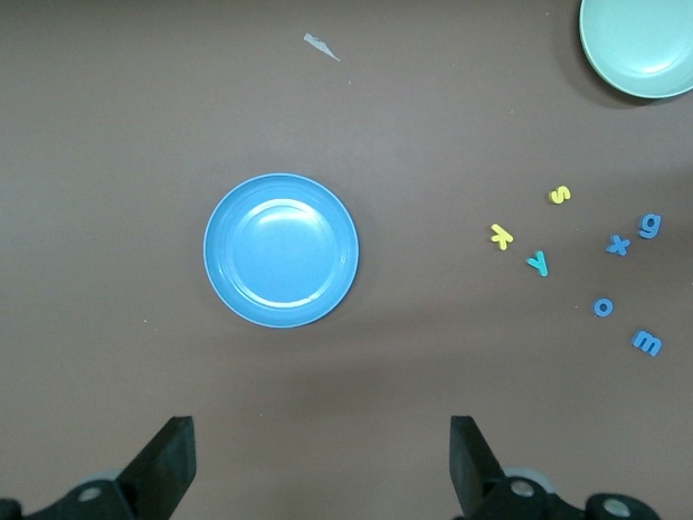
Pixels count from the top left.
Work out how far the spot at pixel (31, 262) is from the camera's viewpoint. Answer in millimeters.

About 575 millimeters.

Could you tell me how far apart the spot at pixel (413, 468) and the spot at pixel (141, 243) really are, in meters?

About 0.482 meters.

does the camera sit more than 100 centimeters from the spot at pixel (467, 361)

No.

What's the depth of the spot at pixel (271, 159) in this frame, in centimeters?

About 56.7 centimeters.

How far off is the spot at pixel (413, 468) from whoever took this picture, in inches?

About 23.7 inches.

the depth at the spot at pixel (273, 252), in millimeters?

About 569 millimeters.

